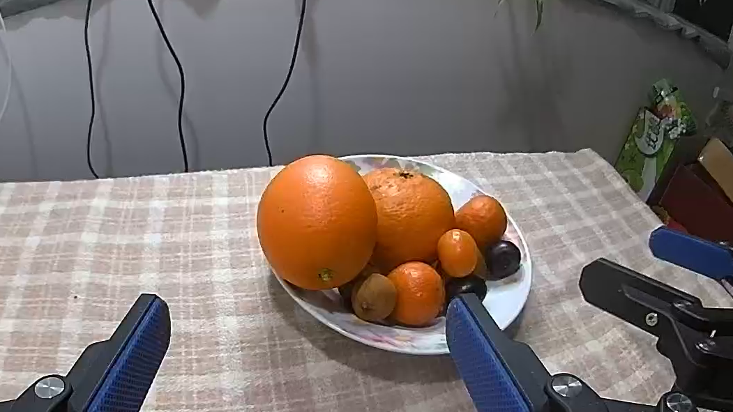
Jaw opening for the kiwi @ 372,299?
0.025 meters
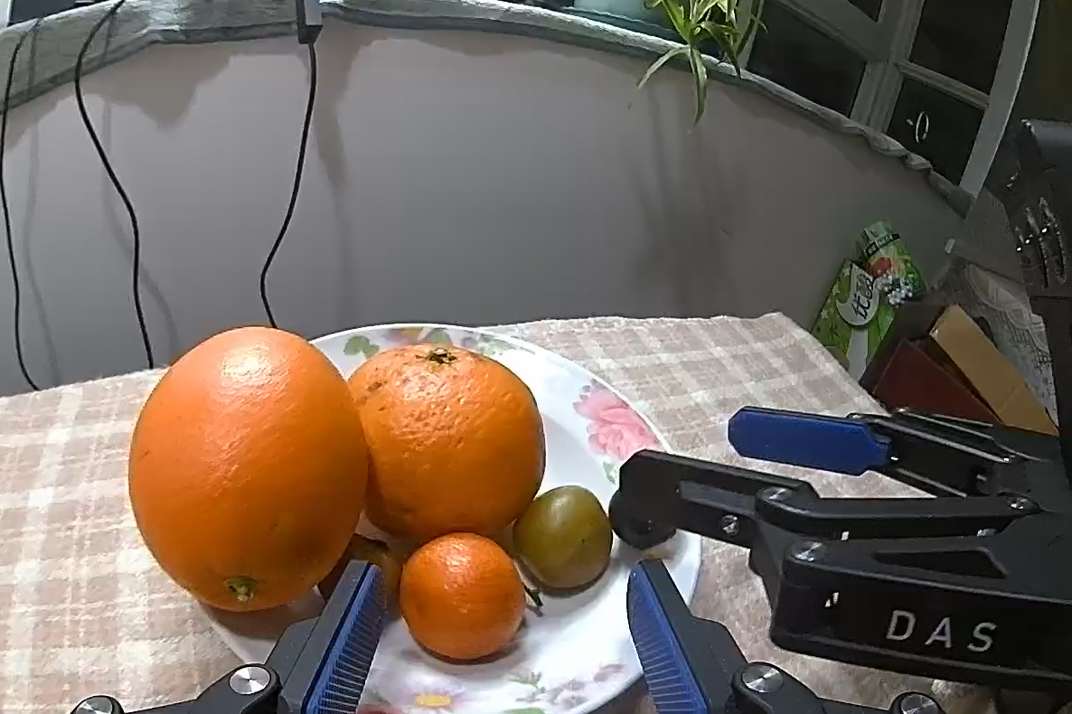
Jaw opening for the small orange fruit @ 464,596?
0.034 meters
